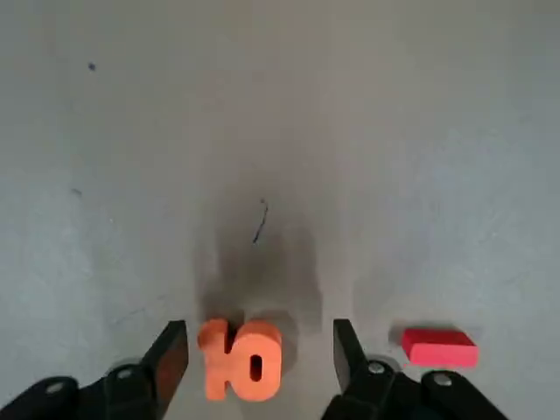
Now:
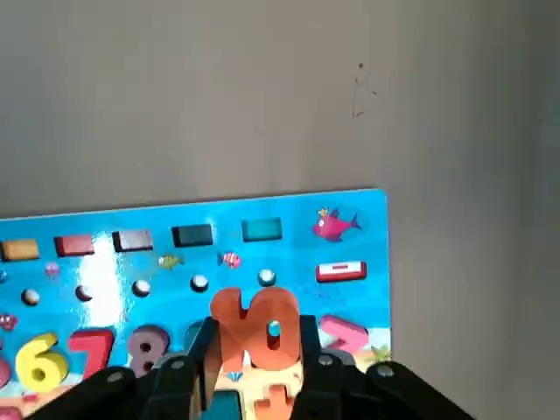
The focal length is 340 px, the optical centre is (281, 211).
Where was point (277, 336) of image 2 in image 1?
moved
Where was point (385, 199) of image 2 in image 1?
out of view
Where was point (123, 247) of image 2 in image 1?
out of view
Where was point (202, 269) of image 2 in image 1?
out of view
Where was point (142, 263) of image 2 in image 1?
out of view
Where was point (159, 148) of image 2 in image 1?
out of view
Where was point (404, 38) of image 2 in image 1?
out of view
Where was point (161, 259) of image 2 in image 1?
out of view
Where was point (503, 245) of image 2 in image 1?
out of view
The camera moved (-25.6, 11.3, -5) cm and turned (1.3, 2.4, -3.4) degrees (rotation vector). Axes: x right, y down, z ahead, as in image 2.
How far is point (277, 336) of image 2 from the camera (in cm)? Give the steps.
In image 1: it moved, so can't triangulate
Depth ≈ 15.9 cm
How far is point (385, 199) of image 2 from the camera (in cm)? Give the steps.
In image 1: out of view, so can't triangulate
Depth ≈ 21.8 cm
